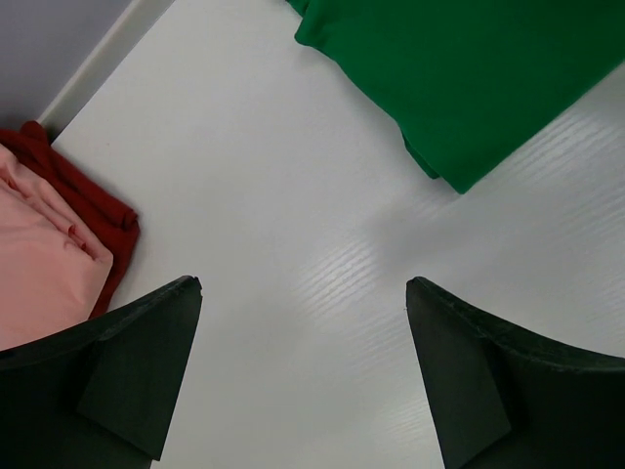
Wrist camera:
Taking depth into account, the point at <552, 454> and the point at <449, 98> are 8.1in apart.
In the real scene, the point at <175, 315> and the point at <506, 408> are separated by 3.9in, point to point.
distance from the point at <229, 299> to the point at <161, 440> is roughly 8.4in
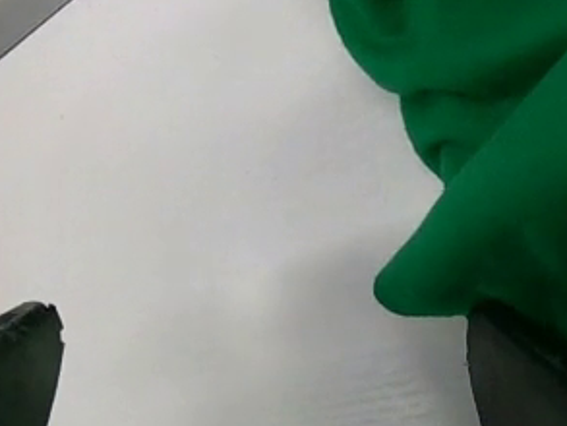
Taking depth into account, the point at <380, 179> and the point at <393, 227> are 0.5in apart.
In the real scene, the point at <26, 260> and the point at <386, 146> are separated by 5.9in, point to point.
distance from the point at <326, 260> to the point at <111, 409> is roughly 3.7in
